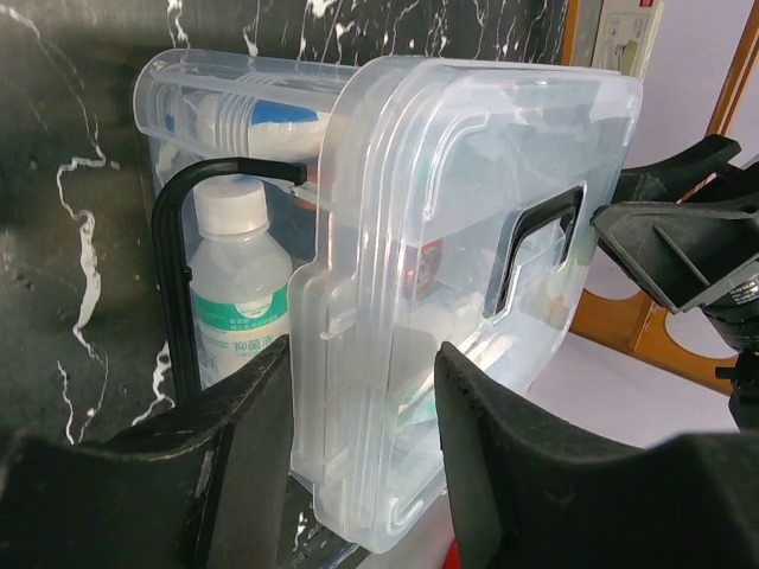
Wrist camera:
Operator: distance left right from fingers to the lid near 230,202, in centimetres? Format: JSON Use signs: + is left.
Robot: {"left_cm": 3.9}
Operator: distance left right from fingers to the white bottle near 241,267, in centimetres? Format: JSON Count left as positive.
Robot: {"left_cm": 3.8}
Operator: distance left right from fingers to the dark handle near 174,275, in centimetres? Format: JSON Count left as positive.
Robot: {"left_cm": 5.7}
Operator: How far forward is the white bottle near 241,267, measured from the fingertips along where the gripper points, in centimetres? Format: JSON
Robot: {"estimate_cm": 1.4}
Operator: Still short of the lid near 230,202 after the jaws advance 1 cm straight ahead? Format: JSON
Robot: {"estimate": true}
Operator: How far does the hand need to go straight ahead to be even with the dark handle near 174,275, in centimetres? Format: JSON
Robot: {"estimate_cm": 1.1}
